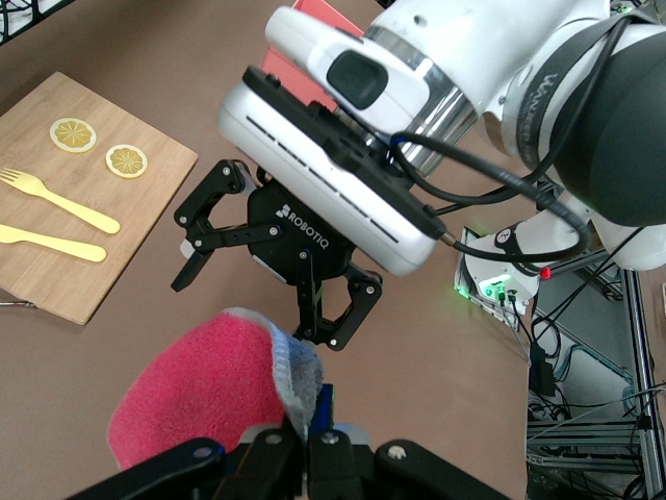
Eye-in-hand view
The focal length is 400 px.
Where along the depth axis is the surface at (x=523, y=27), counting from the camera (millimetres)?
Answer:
213
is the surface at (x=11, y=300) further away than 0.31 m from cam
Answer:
Yes.
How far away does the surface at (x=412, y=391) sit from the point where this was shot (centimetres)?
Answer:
78.7
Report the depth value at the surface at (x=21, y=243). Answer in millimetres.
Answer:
535
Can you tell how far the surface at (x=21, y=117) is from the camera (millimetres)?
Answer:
596
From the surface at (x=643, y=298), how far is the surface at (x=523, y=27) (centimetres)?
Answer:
169.8
